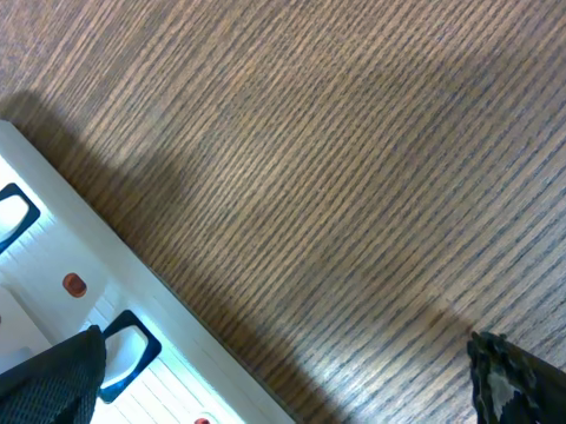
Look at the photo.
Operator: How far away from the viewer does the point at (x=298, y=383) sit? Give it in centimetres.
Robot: 11.3
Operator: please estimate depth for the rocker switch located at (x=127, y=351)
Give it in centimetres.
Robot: 10.4
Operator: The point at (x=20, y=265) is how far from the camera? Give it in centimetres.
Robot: 11.0
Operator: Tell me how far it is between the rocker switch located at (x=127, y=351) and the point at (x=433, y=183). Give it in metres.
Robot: 0.094
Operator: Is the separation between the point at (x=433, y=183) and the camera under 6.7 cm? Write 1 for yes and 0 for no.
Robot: 0
